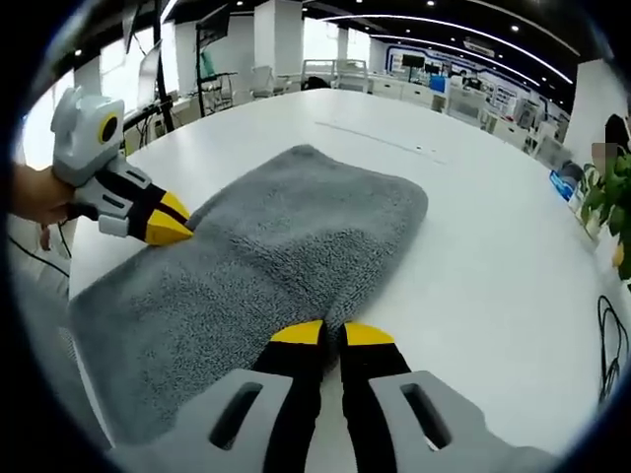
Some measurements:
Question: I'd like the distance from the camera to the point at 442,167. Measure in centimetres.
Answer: 30.2

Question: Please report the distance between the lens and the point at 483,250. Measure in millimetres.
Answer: 174

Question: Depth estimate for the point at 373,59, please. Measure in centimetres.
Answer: 470.4

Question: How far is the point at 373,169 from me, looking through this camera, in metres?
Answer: 0.275

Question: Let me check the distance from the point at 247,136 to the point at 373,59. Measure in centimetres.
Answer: 683.6

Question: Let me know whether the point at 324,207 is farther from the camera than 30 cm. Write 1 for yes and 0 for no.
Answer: 0

